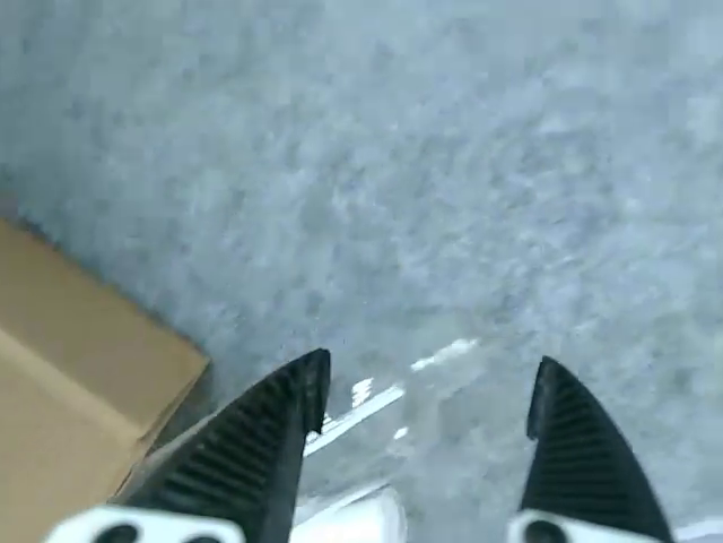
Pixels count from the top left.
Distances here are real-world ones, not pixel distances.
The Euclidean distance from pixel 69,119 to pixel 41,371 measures 2.8 in.
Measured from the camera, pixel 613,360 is 5.8 in away.
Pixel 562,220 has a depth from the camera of 5.4 in.
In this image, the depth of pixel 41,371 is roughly 4.8 in.
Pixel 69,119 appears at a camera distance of 5.8 in.
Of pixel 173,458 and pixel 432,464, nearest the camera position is pixel 173,458.
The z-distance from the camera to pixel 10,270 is 5.3 in.
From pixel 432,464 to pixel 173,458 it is 4.1 in.
